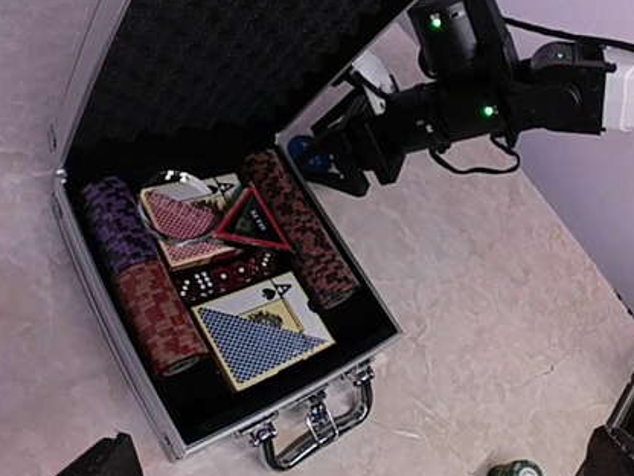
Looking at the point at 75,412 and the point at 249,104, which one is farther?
the point at 249,104

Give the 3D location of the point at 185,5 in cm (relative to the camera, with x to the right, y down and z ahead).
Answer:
(-7.0, -12.0, 25.8)

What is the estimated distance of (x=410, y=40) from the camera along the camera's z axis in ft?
2.631

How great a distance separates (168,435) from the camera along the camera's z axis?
11.68 inches

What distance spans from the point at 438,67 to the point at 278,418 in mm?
296

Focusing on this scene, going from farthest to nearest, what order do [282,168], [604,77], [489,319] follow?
[489,319], [282,168], [604,77]

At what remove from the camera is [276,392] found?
34.5 cm

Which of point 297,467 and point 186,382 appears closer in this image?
point 186,382

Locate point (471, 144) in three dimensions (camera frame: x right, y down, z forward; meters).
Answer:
(0.212, -0.128, 0.712)

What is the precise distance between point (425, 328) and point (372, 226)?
0.113m

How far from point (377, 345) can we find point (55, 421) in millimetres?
234

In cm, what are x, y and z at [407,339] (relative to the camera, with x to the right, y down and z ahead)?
(7.9, 8.9, 46.3)

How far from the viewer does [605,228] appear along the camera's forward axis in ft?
2.488

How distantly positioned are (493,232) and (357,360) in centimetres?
31.4

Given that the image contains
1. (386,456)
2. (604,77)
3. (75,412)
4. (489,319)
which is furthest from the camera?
(489,319)

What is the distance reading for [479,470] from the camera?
414 millimetres

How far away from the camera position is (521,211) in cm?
68.1

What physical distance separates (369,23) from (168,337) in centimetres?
24.6

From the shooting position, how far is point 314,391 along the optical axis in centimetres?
35.6

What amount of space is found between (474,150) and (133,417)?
56.3cm

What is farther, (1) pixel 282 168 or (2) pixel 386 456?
(1) pixel 282 168

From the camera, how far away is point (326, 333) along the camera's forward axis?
395mm

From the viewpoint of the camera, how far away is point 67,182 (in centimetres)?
35.0
